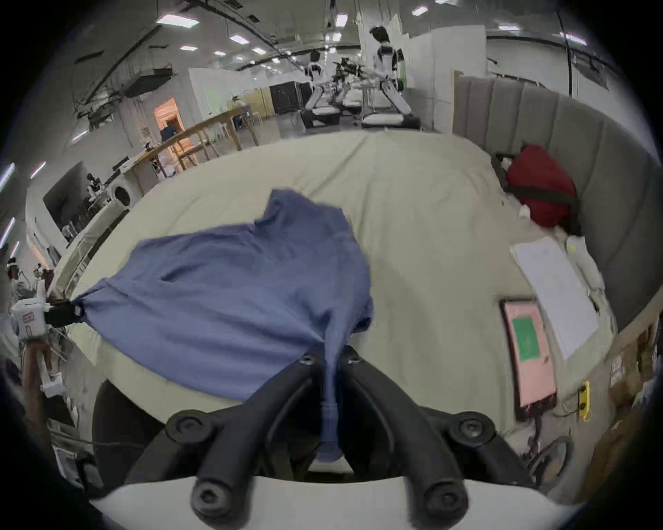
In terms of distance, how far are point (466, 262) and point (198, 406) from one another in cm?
40.1

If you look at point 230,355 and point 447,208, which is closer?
point 230,355

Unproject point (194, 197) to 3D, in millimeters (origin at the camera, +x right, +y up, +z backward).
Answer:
(-485, 241, -558)

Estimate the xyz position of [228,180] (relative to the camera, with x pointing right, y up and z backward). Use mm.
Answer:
(-362, 300, -589)

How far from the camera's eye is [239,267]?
0.243 metres

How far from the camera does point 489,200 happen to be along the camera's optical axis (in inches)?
13.10

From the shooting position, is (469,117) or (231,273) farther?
(469,117)

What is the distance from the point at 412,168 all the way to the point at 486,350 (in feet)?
1.525

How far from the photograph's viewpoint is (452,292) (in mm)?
217

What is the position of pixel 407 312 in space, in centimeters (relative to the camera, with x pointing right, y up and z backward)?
(8.7, -5.4, -21.1)

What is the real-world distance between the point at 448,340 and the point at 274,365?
181 mm

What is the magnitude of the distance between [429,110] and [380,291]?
343.6cm

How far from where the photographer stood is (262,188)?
47.7 centimetres

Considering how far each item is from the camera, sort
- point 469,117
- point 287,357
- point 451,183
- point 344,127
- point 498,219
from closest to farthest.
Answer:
1. point 287,357
2. point 498,219
3. point 451,183
4. point 469,117
5. point 344,127

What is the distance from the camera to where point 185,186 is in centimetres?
69.9

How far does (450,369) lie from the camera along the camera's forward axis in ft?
0.526

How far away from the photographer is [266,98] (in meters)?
5.169

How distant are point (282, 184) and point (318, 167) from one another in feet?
0.413

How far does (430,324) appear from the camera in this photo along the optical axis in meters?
0.196

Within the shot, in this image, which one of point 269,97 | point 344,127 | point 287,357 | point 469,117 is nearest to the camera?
point 287,357

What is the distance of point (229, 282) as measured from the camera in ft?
0.741

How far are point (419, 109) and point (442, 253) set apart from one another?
362.7 cm

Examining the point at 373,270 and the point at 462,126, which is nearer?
the point at 373,270
